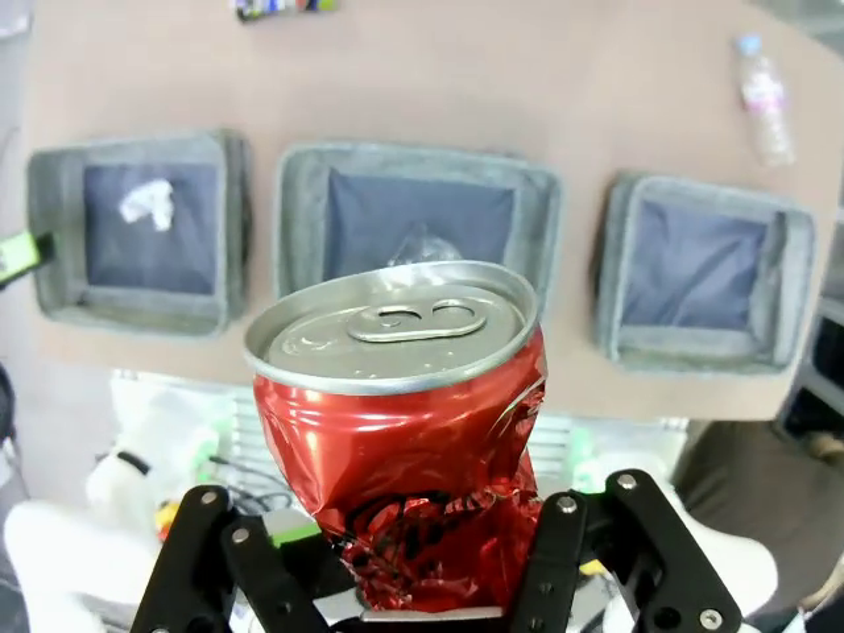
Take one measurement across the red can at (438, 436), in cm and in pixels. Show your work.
True size ≈ 6.6 cm
Edges: (270, 447), (531, 430)
Size in the image = √((531 - 270)² + (447 - 430)²) = 262 px
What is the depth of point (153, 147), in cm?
48.7
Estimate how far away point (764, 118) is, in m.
0.449
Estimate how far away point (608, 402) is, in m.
0.619
